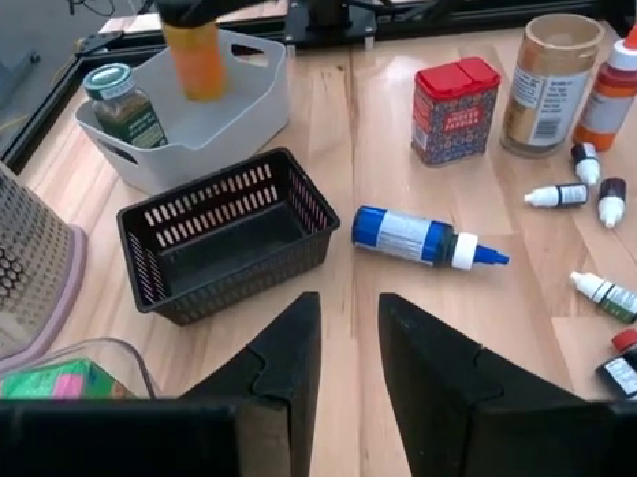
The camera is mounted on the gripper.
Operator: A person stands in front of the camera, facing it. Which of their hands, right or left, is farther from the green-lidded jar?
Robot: Left
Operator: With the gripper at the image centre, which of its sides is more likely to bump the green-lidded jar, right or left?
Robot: Left
